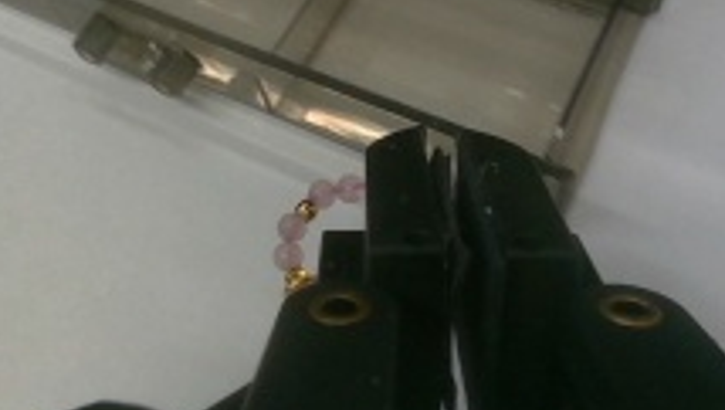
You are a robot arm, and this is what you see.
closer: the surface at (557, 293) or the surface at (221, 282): The surface at (557, 293).
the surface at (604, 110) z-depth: 18.7 centimetres.
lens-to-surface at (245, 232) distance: 18.4 centimetres.
